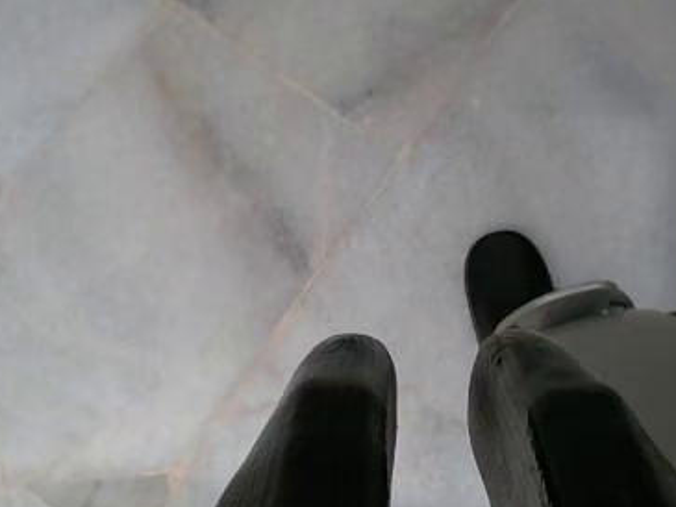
Q: Where along the depth axis is the spot at (87, 311), counting from the camera? [m] Roughly is fine. Answer in JSON.
A: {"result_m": 0.73}
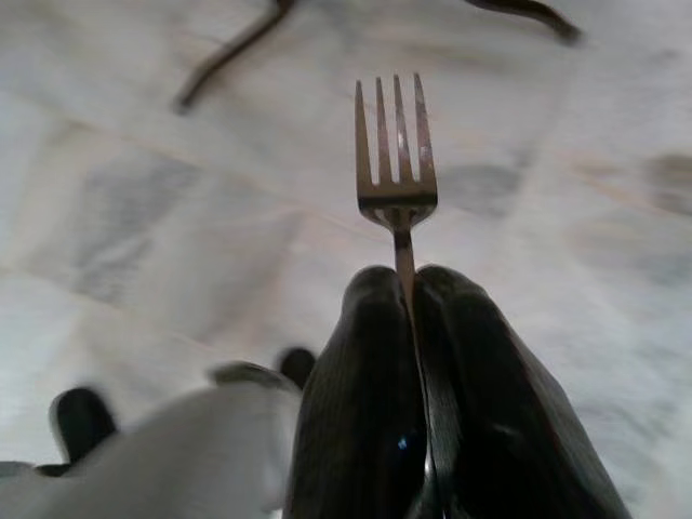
Q: Where along the depth axis is the spot at (523, 212), counting from the camera? [m] Roughly is fine. Answer in JSON.
A: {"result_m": 0.69}
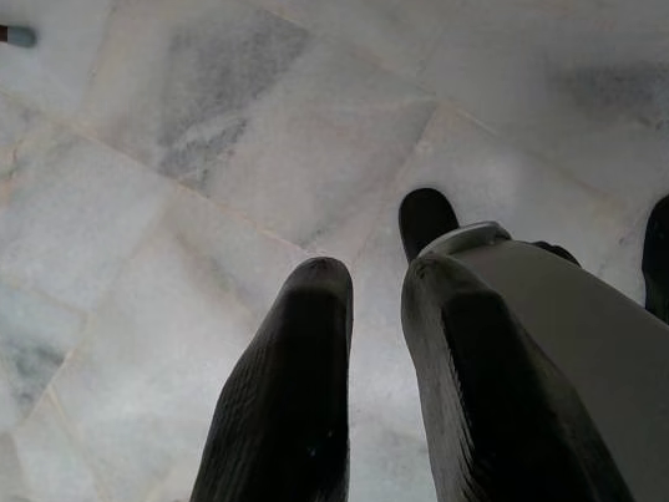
Q: Where along the depth axis is the spot at (249, 209), counting from the camera? [m] Roughly is fine. Answer in JSON.
A: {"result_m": 0.68}
